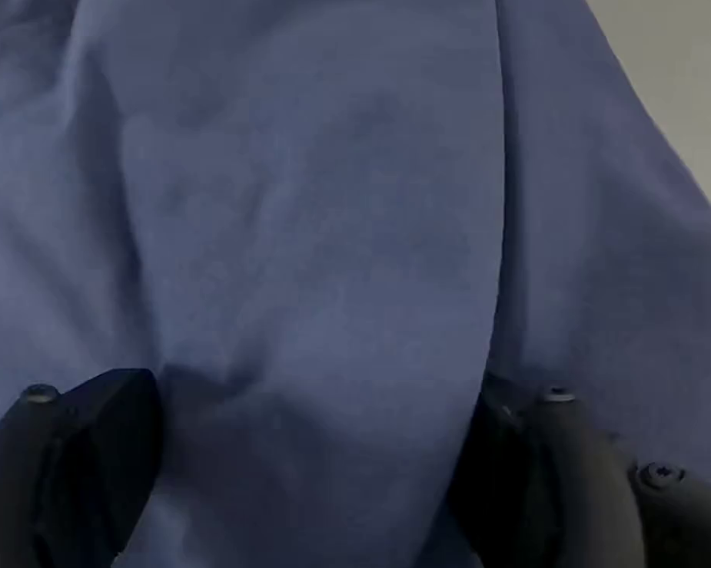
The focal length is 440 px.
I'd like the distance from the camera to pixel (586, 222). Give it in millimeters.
154 millimeters, roughly.
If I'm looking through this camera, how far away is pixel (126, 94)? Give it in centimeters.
14.3 centimeters.
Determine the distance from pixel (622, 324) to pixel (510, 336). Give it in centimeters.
About 4.8 centimeters, straight-line.
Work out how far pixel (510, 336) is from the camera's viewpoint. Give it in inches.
Its depth is about 5.8 inches.
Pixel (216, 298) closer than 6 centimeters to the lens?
No.
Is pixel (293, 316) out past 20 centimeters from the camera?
No.
